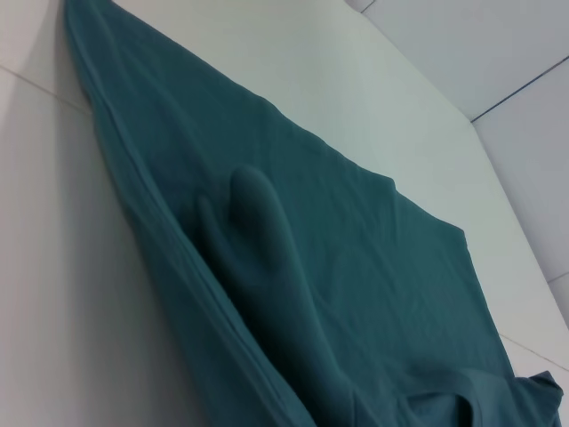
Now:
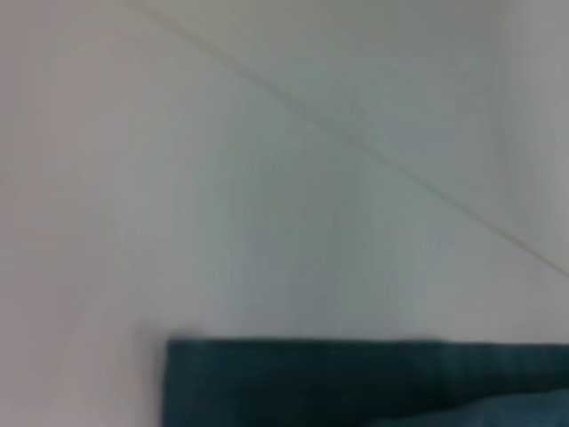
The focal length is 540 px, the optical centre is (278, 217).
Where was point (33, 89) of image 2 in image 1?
out of view
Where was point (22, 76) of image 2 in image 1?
out of view
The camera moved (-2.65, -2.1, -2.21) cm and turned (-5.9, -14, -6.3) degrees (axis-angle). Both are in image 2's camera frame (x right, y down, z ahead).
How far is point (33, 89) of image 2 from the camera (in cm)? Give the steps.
Match in image 1: out of view, so can't triangulate
Estimated depth ~ 24.1 cm
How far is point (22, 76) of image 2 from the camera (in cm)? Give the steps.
Match in image 1: out of view, so can't triangulate
Estimated depth ~ 24.0 cm
